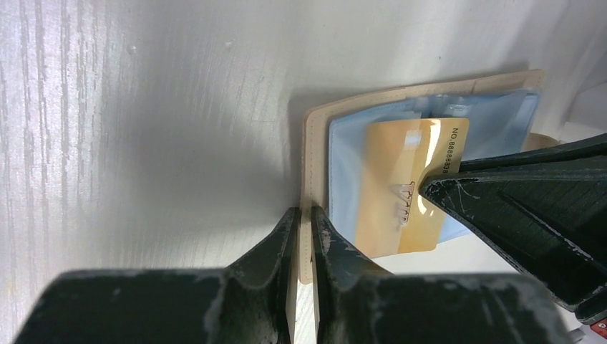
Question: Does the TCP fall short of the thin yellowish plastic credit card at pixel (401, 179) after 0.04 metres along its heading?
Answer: no

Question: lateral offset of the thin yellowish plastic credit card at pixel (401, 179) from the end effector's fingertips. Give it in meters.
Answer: 0.050 metres right

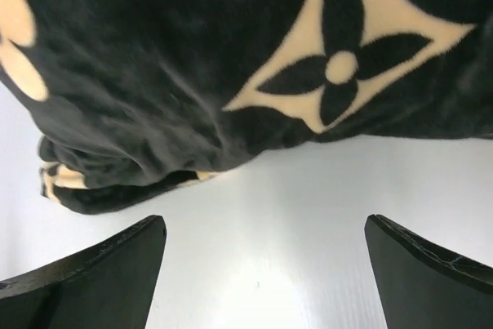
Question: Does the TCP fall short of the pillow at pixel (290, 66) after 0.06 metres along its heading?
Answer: yes

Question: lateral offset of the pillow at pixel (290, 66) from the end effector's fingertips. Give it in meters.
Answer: 0.016 metres right

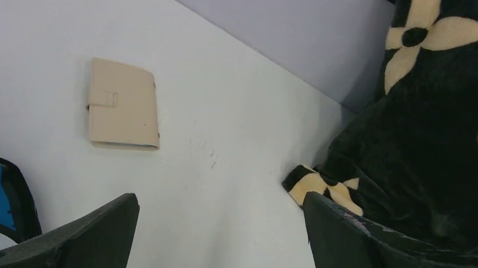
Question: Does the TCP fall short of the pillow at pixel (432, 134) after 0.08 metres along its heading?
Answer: yes

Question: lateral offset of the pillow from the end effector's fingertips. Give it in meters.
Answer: 0.274 metres right

